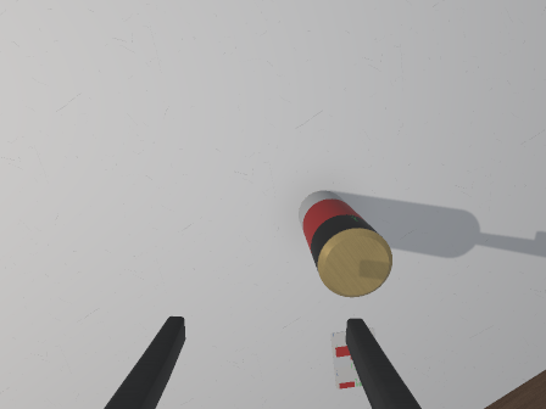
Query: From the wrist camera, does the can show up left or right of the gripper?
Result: Compared with the jaws, the can is off to the right.
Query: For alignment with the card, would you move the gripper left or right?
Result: For alignment with the card, the direction of travel is right.
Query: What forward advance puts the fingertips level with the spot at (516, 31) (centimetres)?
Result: Ignoring sideways offset, the spot at (516, 31) is ahead of the fingertips along the gripper's axis by 22.3 cm.
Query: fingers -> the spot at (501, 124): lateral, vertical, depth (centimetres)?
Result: Reaching the spot at (501, 124) means the fingers travel 24.5 cm to the right, 8.3 cm up and 22.4 cm forward.
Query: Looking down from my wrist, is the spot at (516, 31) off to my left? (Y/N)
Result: N.
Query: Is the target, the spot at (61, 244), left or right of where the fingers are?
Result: From the hand's current position, the spot at (61, 244) is to the left.
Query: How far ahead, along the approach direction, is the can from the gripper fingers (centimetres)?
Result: The gripper's remaining advance to be level with the can is 8.9 cm.
